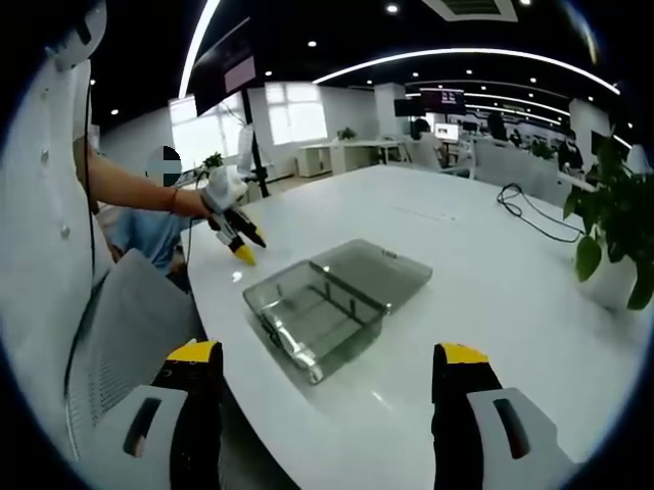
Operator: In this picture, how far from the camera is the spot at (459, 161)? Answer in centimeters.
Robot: 209.3 cm
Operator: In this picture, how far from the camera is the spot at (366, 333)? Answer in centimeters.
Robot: 22.1 cm
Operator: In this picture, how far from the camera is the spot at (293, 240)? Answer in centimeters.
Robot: 51.0 cm
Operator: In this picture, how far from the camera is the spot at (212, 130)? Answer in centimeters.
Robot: 380.1 cm
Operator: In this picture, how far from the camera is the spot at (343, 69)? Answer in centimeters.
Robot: 384.8 cm
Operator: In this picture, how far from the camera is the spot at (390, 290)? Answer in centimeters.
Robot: 28.6 cm
